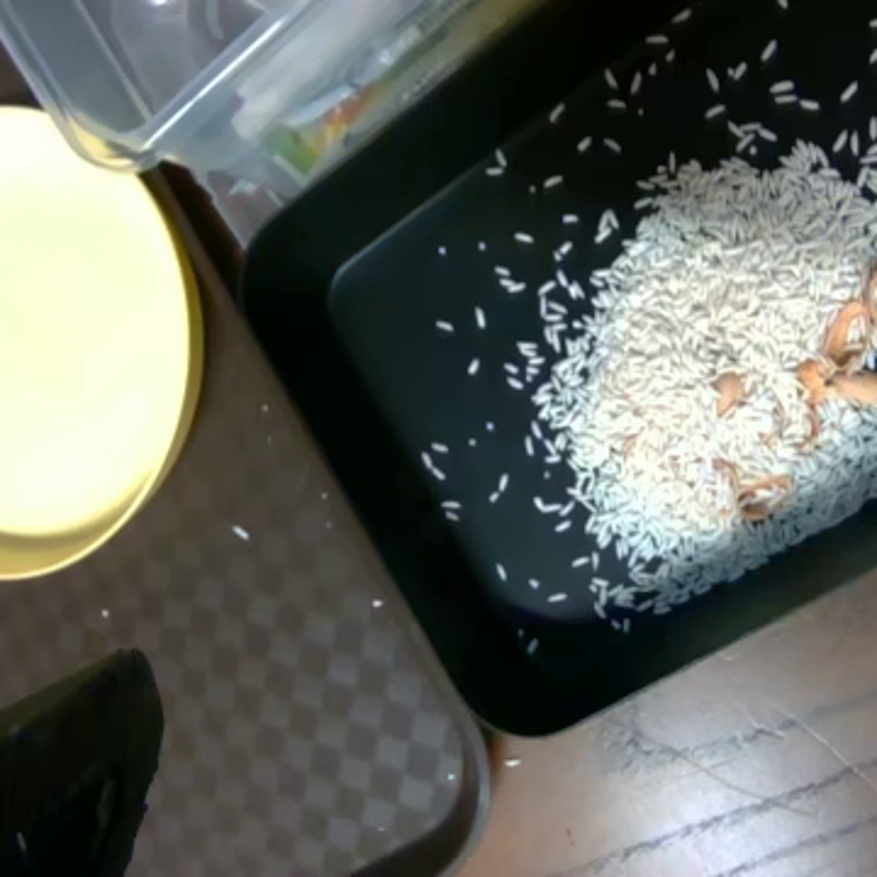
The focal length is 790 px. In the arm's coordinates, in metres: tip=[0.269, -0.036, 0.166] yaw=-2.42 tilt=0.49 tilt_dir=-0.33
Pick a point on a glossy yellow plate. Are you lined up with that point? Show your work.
Glossy yellow plate: pixel (6, 332)
Spot straight below the gripper: (673, 538)
Offset right in the image ≈ -0.275 m
Offset up in the image ≈ 0.075 m
Image right, in the arm's axes = (cos(yaw), sin(yaw)) = (cos(-2.42), sin(-2.42)) = (-0.751, -0.661)
Image up, in the arm's axes = (-sin(yaw), cos(yaw)) = (0.661, -0.751)
Move = offset right × image right + offset up × image up = -0.275 × (-0.751, -0.661) + 0.075 × (0.661, -0.751) = (0.256, 0.125) m
Target = tip + move = (0.269, -0.036) + (0.256, 0.125) = (0.525, 0.089) m
Distance to move = √(0.256² + 0.125²) = 0.285 m
Lined up (within 0.02 m)? 0.285 ≥ 0.02, so no
